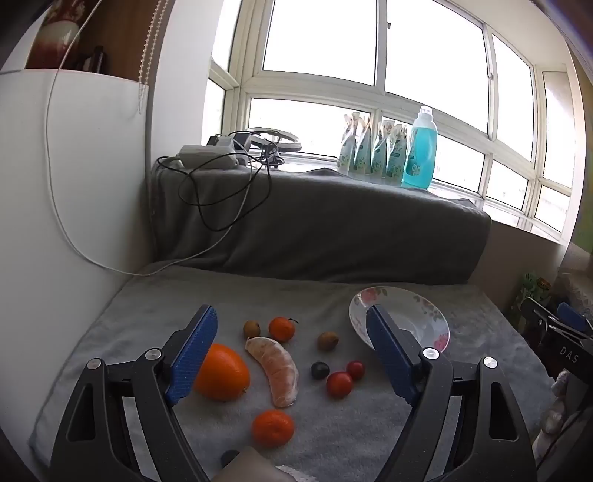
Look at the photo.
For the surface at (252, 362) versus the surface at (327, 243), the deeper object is the surface at (327, 243).
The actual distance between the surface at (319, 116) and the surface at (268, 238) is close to 90.4 centimetres.
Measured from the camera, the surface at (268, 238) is 45.2 centimetres away.
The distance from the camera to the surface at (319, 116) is 104.0 centimetres.
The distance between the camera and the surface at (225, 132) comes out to 98.7 centimetres.
